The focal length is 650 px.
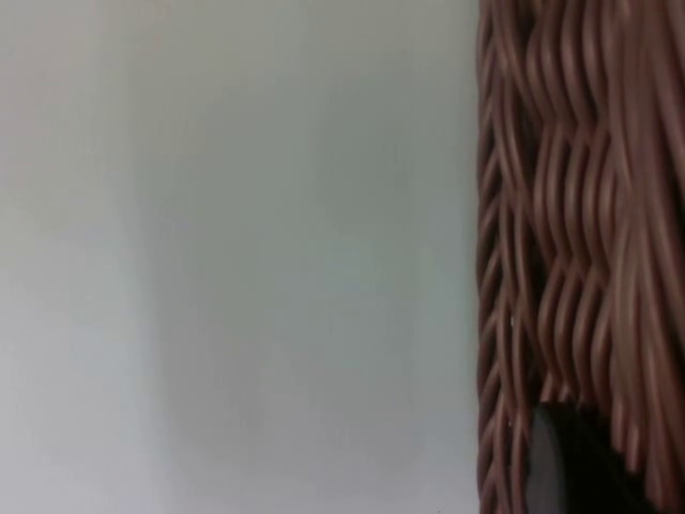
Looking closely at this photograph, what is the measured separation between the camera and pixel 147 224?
233 millimetres

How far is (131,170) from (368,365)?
11.8 cm

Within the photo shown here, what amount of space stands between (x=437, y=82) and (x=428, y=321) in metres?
0.096

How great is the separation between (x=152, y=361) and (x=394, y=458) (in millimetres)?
109

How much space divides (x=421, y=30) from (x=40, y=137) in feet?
0.469

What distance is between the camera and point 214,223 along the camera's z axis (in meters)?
0.241

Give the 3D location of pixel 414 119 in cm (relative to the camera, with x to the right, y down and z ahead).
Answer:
(2.7, -5.9, 25.8)

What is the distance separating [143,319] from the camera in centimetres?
23.8

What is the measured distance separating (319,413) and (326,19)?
151mm

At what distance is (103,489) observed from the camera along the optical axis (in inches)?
9.57

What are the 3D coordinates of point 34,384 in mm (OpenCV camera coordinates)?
(-108, 40, 230)

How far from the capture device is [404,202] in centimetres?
26.2

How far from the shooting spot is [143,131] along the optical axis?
0.229 meters

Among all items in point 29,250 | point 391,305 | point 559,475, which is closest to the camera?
point 559,475

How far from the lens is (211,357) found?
0.813 feet

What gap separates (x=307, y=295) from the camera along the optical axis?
0.838ft

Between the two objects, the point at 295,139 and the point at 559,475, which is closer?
the point at 559,475

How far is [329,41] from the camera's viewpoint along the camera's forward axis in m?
0.243

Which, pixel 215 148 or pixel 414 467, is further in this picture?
pixel 414 467

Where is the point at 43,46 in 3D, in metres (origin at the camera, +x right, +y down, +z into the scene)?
(-0.099, -0.072, 0.215)

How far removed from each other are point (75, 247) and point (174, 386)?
0.061m

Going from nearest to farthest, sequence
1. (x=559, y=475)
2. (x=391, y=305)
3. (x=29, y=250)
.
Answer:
(x=559, y=475) < (x=29, y=250) < (x=391, y=305)
